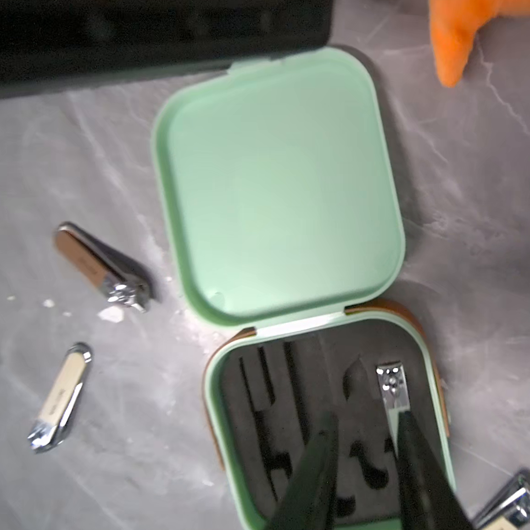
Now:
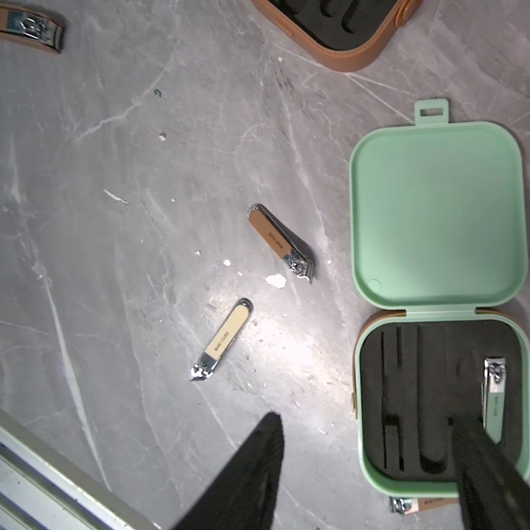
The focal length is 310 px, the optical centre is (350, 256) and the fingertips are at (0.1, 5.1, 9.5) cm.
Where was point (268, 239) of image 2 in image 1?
[80, 266]
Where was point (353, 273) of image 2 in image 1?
[184, 291]
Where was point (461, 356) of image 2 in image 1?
[346, 370]
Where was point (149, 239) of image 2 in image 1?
out of view
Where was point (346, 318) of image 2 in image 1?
[205, 343]
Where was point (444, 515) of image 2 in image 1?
out of view
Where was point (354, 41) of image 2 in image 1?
out of view
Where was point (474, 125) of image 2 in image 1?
[308, 58]
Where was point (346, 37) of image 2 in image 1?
out of view
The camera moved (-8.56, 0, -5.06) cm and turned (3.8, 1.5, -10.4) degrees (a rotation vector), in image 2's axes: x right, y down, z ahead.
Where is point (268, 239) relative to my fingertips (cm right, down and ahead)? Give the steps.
Same point in image 1: (80, 266)
Lens distortion: small
With the camera's turn undone = (80, 266) rotated by (-3.8, -1.5, 10.4) degrees = (67, 236)
Disparity in x = 67 - 268 = -201 px
Pixels from centre = 67 - 350 = -283 px
Depth = (focal length · move right - pixels from centre · move ahead) / disparity = (310 · (-8.56) - (-283) · (-5.06)) / (-201) = (-2653.6 - 1431.98) / (-201) = -4085.58 / (-201) = 20.3 cm
Right of the camera = (x - centre x) · depth / focal length = (268 - 350) · 20.3 / 310 = -5.4 cm
Down from the camera = (y - centre y) · depth / focal length = (239 - 256) · 20.3 / 310 = -1.1 cm
Offset = (right, down, depth) - fingertips = (-5.4, -1.1, 20.3) - (0.1, 5.1, 9.5) = (-5.5, -6.2, 10.8) cm
If I closed now, would that point be between the fingertips? no
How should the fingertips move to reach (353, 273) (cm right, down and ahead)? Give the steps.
Same point in image 1: (184, 291)
Lens distortion: small
With the camera's turn undone = (184, 291) rotated by (-3.8, -1.5, 10.4) degrees = (167, 280)
Disparity in x = 167 - 353 = -186 px
Pixels from centre = 167 - 350 = -183 px
Depth = (focal length · move right - pixels from centre · move ahead) / disparity = (310 · (-8.56) - (-183) · (-5.06)) / (-186) = (-2653.6 - 925.98) / (-186) = -3579.58 / (-186) = 19.2 cm
Right of the camera = (x - centre x) · depth / focal length = (353 - 350) · 19.2 / 310 = 0.2 cm
Down from the camera = (y - centre y) · depth / focal length = (273 - 256) · 19.2 / 310 = 1.1 cm
Offset = (right, down, depth) - fingertips = (0.2, 1.1, 19.2) - (0.1, 5.1, 9.5) = (0.1, -4.0, 9.7) cm
If I closed now, would that point be between the fingertips? no
